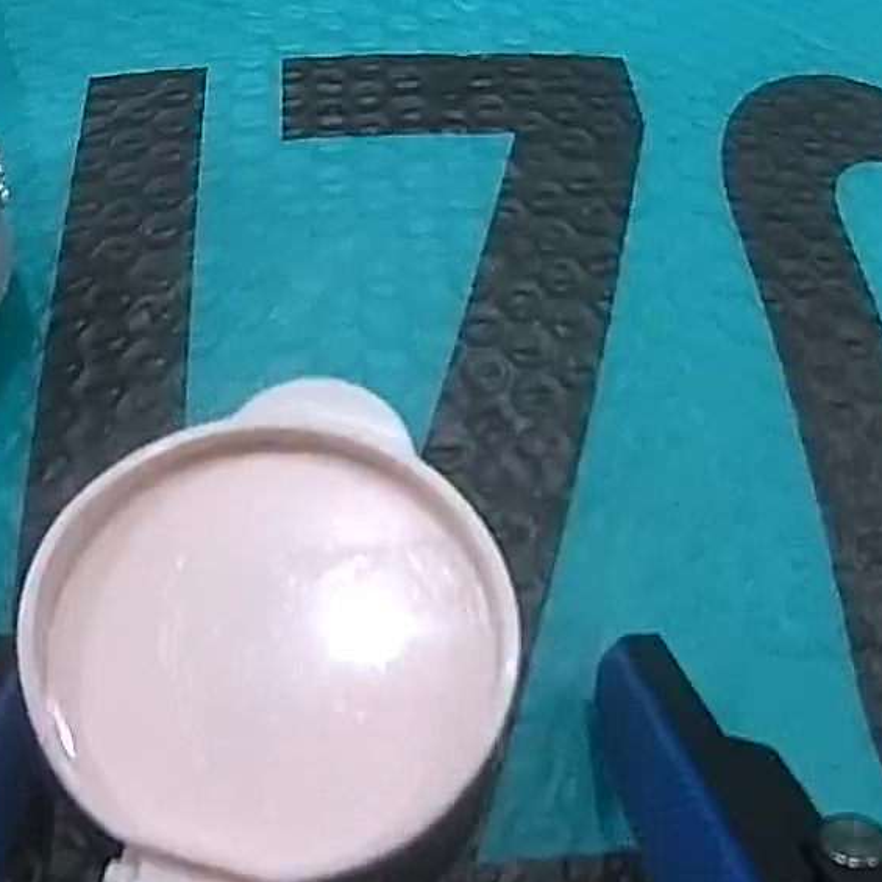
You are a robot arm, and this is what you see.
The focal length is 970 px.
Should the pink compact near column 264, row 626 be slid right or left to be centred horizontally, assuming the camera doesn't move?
Right
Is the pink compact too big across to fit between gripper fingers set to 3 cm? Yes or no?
Yes
